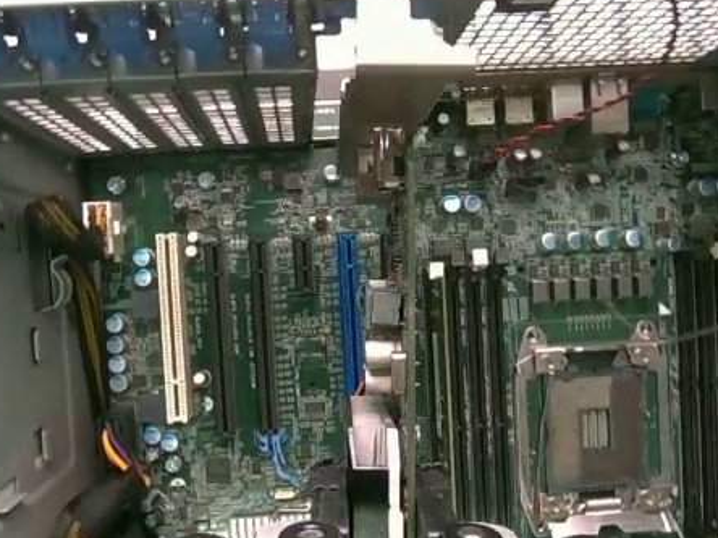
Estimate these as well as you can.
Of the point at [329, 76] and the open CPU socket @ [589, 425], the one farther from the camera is the open CPU socket @ [589, 425].
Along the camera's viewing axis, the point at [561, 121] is 0.284 m out.
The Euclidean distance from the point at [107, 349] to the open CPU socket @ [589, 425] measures 0.231 m.
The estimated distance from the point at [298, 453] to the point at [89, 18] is 0.202 m.
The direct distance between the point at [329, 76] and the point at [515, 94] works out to 0.119 m.
